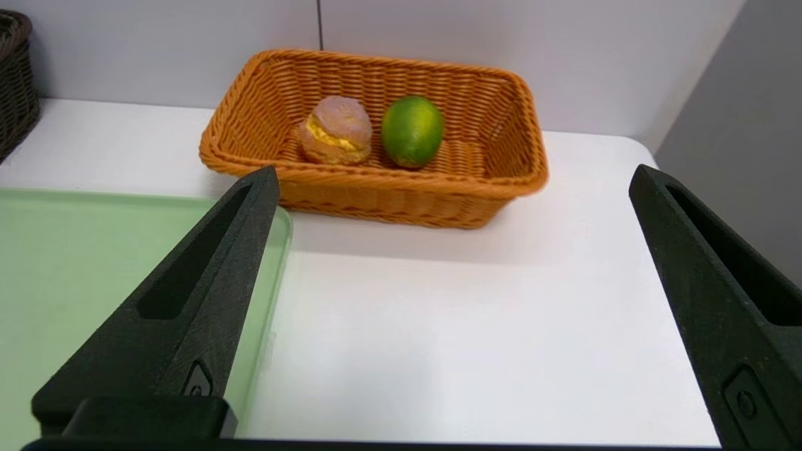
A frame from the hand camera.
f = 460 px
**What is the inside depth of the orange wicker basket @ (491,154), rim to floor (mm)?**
roughly 86 mm

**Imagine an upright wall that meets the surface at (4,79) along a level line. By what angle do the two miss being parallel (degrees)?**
roughly 17°

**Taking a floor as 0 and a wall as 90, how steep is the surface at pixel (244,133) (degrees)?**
roughly 75°

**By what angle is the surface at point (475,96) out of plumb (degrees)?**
roughly 15°

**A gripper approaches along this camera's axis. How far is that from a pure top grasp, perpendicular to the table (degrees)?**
roughly 42°

